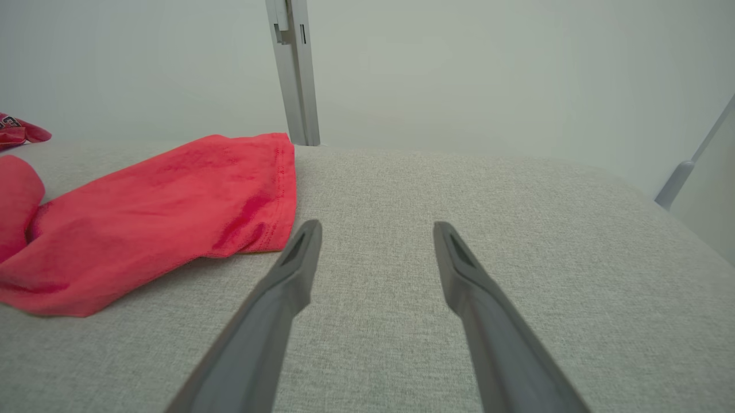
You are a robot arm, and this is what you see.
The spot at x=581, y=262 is 0.0 cm above the tabletop.
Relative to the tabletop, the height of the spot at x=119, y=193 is 3.1 cm.
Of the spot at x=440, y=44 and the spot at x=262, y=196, the spot at x=440, y=44 is higher.
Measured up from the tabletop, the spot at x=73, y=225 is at 3.6 cm.
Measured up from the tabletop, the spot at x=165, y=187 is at 3.4 cm.
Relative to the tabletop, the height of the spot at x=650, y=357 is 0.0 cm.
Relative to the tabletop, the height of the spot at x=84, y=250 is 2.5 cm.
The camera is 16.8 cm above the tabletop.
